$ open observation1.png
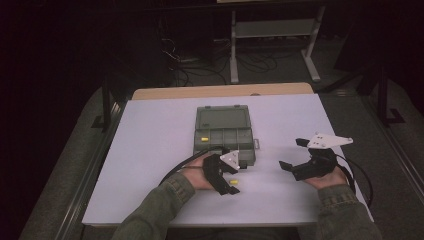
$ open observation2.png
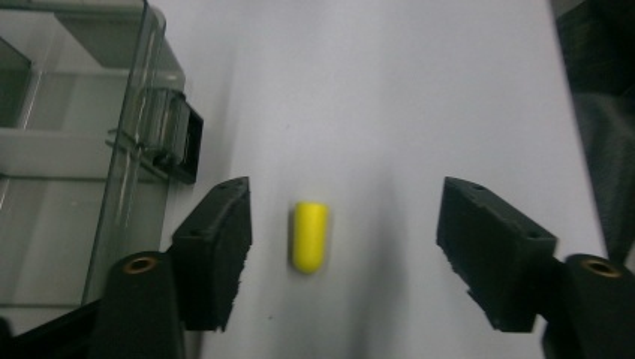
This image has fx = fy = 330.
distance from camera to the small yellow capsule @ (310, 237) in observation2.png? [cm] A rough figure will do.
Approximately 12cm
